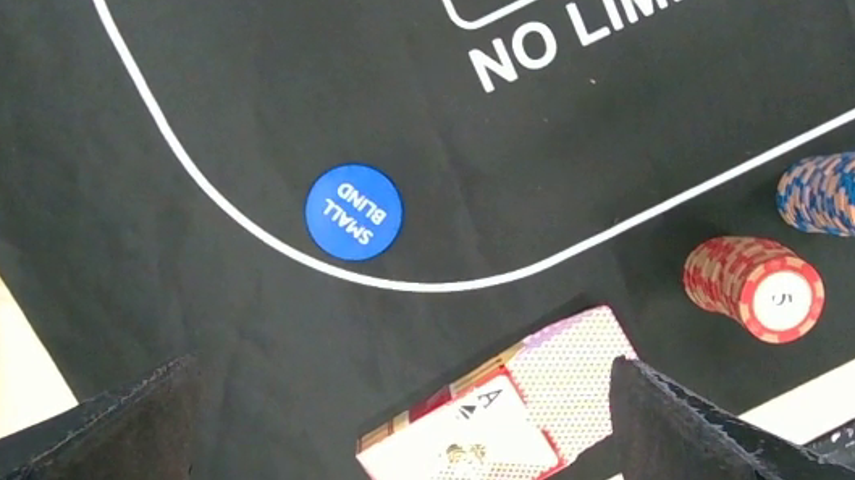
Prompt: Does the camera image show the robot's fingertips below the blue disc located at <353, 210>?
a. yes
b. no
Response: a

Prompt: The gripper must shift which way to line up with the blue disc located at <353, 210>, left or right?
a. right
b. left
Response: b

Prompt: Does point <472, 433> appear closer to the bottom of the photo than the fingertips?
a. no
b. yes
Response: b

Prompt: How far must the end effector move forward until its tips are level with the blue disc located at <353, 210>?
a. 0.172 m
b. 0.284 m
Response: a

